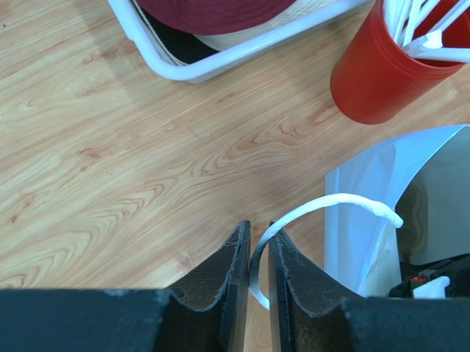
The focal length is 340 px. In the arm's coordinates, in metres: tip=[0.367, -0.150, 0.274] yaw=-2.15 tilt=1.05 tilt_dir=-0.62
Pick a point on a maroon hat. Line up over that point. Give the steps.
Maroon hat: at (202, 17)
Spot straight below the gripper: (243, 241)
Error right in the image ≈ -0.049 m
Error up in the image ≈ 0.213 m
Image right, in the arm's axes = (cos(yaw), sin(yaw)) = (cos(-2.15), sin(-2.15)) = (-0.547, -0.837)
Image up, in the arm's axes = (-sin(yaw), cos(yaw)) = (0.837, -0.547)
Move = error right * image right + error up * image up = -0.049 * (-0.547, -0.837) + 0.213 * (0.837, -0.547) = (0.205, -0.075) m
Goal = tip + move = (0.367, -0.150) + (0.205, -0.075) = (0.572, -0.225) m
Length of the move = sqrt(0.205^2 + (-0.075)^2) = 0.218 m
Lined up to begin with (within 0.02 m)? 0.218 >= 0.02, so no
